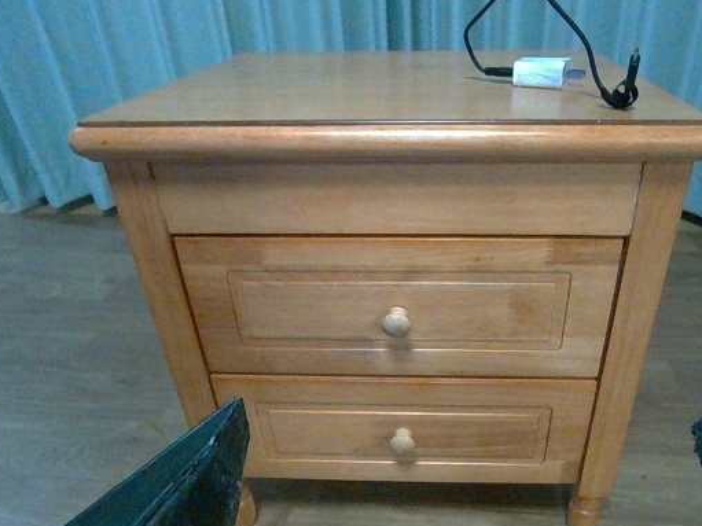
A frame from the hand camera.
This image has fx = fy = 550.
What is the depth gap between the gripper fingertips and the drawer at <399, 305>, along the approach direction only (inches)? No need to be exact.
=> approximately 13 inches
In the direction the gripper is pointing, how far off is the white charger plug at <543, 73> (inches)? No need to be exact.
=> approximately 17 inches
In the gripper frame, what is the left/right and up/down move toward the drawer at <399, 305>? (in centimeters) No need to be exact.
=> left by 3 centimeters, then down by 18 centimeters
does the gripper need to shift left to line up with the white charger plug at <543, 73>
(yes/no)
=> no
